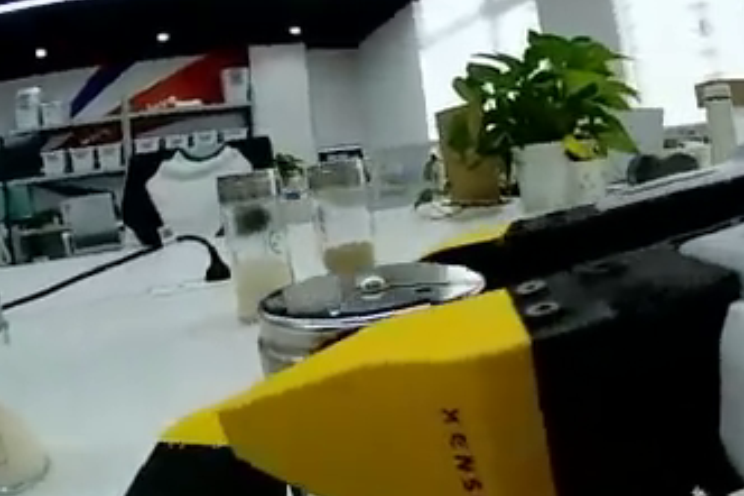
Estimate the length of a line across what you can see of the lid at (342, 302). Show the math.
Actual span ≈ 4.0 cm
Opposite edges: (261, 317), (484, 278)
Span in the image = √((484 − 261)² + (317 − 278)²) = 226 px
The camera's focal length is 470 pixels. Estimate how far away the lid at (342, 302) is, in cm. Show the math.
Depth = focal length × actual span ÷ span in the image = 470 × 4.0 ÷ 226 = 8.3 cm
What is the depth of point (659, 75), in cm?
224.0
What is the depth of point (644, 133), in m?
1.288
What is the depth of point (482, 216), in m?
0.908
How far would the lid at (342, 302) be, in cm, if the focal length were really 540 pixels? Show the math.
Depth = focal length × actual span ÷ span in the image = 540 × 4.0 ÷ 226 = 9.6 cm
